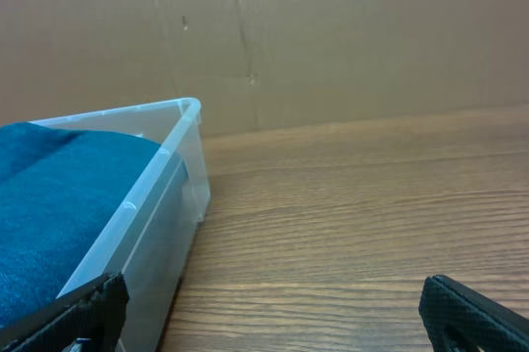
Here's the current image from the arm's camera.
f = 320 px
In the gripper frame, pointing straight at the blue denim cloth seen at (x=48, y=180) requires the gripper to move down.
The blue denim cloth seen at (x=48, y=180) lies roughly 28.2 cm from the fingertips.
